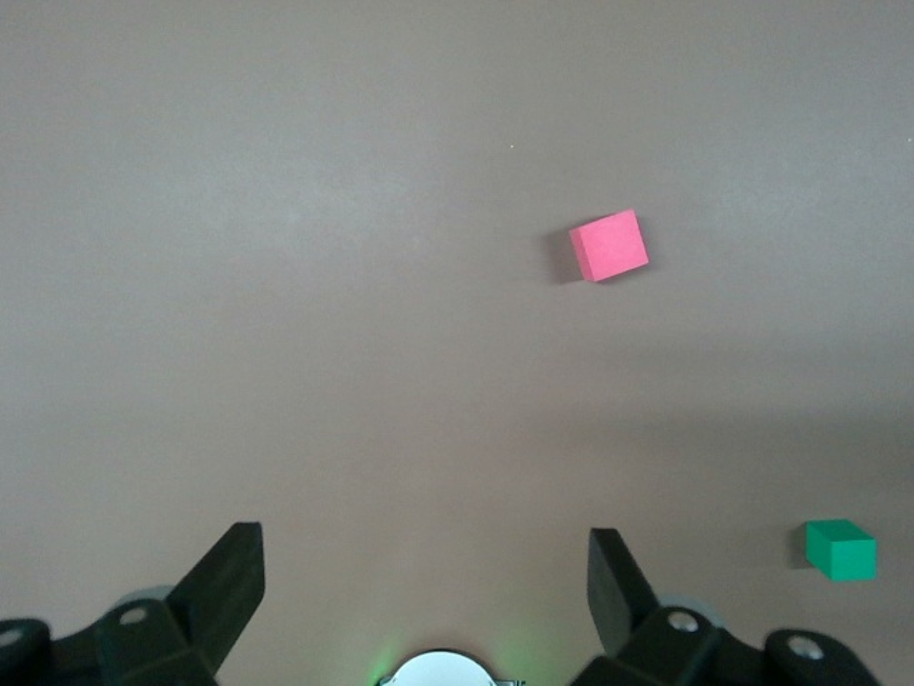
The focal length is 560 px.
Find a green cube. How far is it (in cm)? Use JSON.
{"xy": [839, 546], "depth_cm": 62.6}
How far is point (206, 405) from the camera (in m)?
0.680
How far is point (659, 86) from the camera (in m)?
0.602
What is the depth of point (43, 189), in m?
0.646
